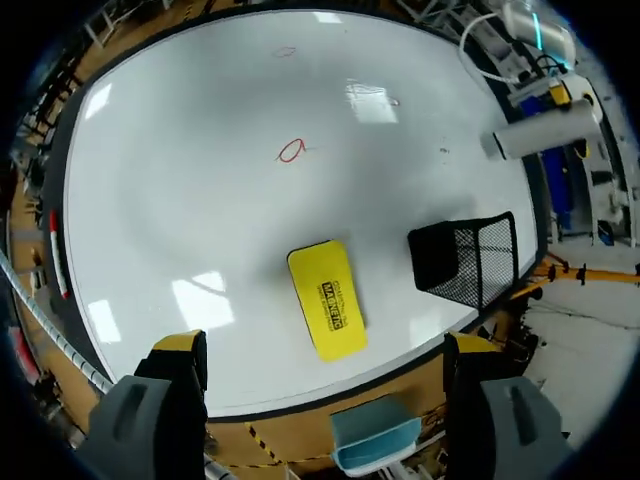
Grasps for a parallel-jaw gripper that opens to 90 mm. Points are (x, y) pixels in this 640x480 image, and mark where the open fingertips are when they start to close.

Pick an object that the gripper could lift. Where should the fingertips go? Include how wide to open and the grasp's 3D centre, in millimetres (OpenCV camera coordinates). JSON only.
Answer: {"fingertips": [[290, 312], [359, 289]], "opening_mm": 70, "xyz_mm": [1, 54, 196]}

